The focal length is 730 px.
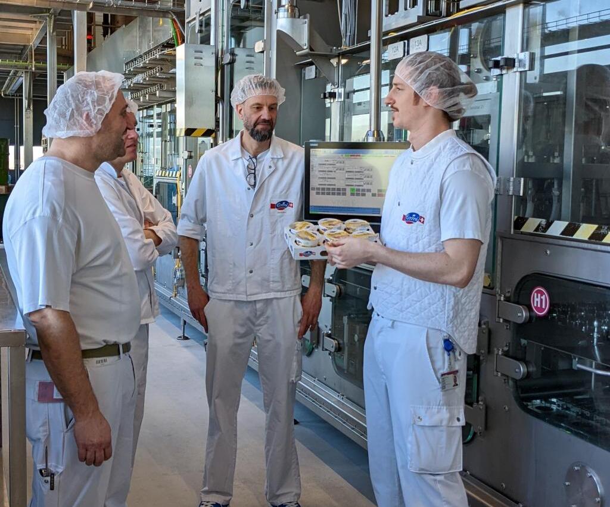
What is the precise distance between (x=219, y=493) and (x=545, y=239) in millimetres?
1580

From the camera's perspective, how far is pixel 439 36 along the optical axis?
302 centimetres

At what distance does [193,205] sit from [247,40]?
2215mm

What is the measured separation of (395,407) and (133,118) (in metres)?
1.25

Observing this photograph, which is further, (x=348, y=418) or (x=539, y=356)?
(x=348, y=418)

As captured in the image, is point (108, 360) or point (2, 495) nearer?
point (108, 360)

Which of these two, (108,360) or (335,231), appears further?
(335,231)

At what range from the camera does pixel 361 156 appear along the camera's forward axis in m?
2.72

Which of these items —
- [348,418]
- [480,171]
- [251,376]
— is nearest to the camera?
[480,171]

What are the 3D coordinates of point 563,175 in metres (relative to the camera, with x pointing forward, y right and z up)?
(2.45, 0.87, 0.26)

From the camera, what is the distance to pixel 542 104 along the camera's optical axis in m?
2.50

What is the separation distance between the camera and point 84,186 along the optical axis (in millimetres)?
1861

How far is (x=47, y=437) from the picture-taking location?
6.09ft

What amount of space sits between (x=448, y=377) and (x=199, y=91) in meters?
3.05

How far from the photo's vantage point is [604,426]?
2.31 meters

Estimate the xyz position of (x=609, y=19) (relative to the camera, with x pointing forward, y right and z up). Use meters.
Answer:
(2.26, 0.95, 0.73)

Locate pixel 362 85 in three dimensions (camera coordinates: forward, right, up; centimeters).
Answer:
(370, 29, 85)

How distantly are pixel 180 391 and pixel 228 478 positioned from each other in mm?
1783

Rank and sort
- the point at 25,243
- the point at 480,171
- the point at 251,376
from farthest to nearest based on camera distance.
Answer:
the point at 251,376
the point at 480,171
the point at 25,243

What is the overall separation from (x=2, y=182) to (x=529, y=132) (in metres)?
5.21

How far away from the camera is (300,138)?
14.2 feet

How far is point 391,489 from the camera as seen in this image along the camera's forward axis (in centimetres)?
235

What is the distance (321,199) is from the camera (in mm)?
2787
